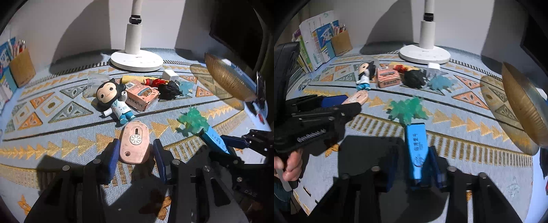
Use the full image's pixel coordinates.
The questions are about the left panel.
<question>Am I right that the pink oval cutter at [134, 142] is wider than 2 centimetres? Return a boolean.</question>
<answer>true</answer>
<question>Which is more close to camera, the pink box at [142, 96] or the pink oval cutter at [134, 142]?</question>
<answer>the pink oval cutter</answer>
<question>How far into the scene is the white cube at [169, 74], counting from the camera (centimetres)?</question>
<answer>20.5 centimetres</answer>
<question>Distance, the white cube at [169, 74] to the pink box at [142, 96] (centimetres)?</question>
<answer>9.6 centimetres</answer>
